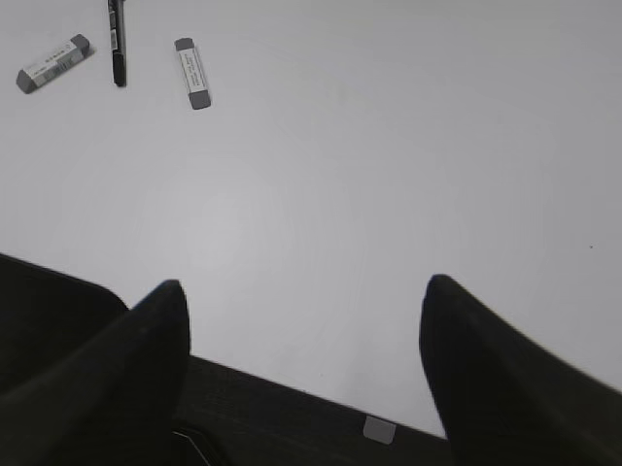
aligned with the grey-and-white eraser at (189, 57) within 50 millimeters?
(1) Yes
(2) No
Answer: 2
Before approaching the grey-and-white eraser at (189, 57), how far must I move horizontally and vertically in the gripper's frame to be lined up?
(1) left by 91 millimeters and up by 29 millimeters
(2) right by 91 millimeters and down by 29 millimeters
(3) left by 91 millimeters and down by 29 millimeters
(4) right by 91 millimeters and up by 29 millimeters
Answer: 1
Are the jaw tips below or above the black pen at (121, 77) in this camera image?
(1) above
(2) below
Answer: 2
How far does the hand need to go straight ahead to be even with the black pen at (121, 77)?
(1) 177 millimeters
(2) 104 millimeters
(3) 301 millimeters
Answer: 3
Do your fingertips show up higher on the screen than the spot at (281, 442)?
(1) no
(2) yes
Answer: 2
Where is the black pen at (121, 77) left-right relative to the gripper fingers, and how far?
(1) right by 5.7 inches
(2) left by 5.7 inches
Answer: 2
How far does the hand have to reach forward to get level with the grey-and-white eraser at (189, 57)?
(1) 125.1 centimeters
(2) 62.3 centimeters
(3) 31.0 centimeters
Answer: 3
